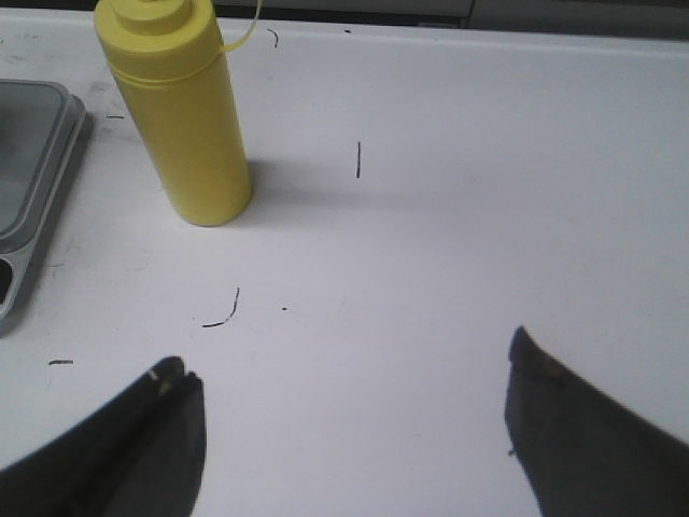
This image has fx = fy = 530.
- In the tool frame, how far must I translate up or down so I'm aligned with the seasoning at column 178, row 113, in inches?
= 1.4 up
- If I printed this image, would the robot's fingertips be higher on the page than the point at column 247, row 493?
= yes
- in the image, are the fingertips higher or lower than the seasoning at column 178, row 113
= lower
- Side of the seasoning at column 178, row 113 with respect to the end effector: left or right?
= left
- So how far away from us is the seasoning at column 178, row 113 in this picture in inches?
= 11.7
